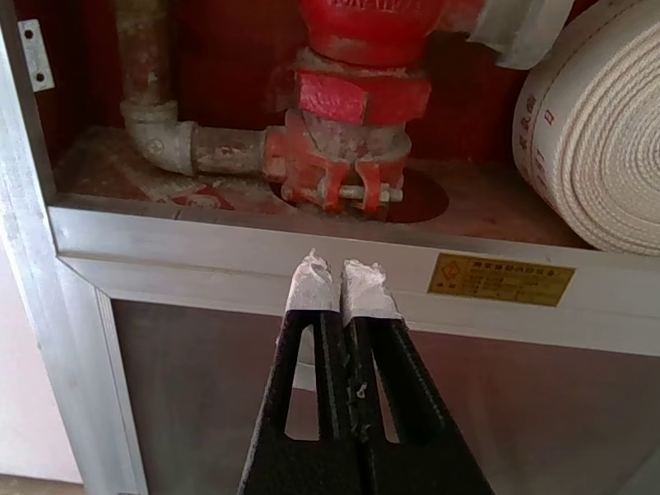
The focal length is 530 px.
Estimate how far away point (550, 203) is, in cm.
37.4
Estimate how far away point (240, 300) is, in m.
0.40
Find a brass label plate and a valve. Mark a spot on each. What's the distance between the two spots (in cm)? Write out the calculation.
Brass label plate: at (500, 280), depth ≈ 36.5 cm
Valve: at (364, 99), depth ≈ 33.7 cm
Offset in the image plane ≈ 15.0 cm
Depth offset = 36.5 - 33.7 = 2.8 cm
Distance = sqrt(offset in the image plane^2 + depth offset^2) = sqrt(15.0^2 + 2.8^2) = 15.3 cm
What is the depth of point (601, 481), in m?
0.52
